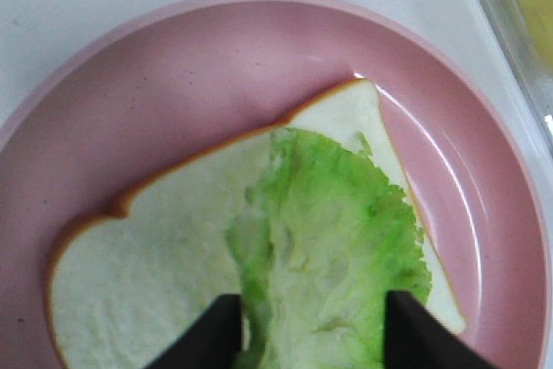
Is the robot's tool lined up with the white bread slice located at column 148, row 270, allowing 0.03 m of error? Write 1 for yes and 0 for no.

0

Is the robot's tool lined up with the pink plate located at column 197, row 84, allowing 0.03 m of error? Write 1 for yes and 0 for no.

0

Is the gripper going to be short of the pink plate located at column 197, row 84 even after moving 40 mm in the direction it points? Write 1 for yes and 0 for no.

1

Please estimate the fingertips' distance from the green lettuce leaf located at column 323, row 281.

Approx. 4.6 cm.

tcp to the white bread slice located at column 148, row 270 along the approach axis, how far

Approx. 2.8 cm.

